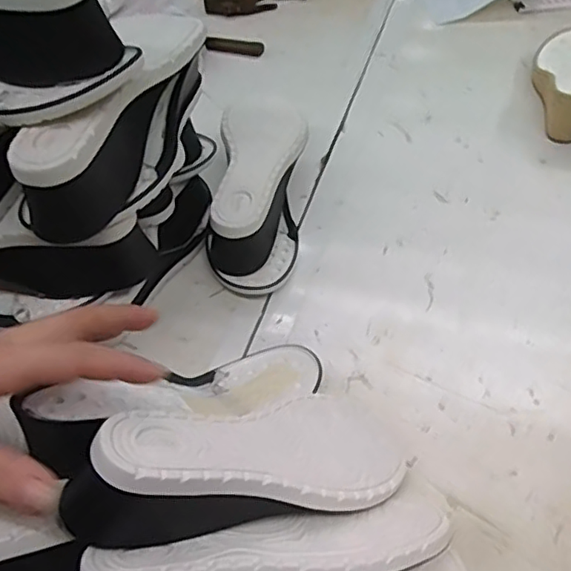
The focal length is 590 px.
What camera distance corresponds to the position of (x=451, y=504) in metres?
0.405

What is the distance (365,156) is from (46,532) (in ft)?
1.661

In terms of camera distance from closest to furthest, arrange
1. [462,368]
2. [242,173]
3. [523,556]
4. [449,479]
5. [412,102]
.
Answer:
[523,556]
[449,479]
[462,368]
[242,173]
[412,102]

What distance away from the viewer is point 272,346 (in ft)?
1.650

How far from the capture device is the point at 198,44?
43.8 centimetres

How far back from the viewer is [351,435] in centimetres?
39.4

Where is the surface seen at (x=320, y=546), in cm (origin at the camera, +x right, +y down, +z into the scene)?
(1.9, 14.3, 32.2)

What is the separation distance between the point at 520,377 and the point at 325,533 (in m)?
0.223

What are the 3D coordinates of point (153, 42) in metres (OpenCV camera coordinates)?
(-0.094, -0.174, 0.422)

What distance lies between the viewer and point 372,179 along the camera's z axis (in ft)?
2.119

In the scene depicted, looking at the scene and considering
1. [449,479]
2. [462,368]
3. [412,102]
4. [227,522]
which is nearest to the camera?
[227,522]

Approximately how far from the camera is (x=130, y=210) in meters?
0.409

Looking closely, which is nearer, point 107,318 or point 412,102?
point 107,318

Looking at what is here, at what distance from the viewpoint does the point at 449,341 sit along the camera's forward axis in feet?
1.625

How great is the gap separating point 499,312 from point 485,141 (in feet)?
0.841

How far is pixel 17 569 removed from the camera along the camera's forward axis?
1.049 feet

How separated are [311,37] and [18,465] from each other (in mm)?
763

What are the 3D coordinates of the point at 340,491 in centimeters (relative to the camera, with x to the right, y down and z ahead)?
(3.2, 12.0, 34.2)

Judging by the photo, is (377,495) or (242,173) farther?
(242,173)

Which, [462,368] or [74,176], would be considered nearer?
[74,176]

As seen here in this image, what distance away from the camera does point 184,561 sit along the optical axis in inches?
12.01

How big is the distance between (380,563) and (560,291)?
12.59 inches

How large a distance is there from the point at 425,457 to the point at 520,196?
1.034 feet
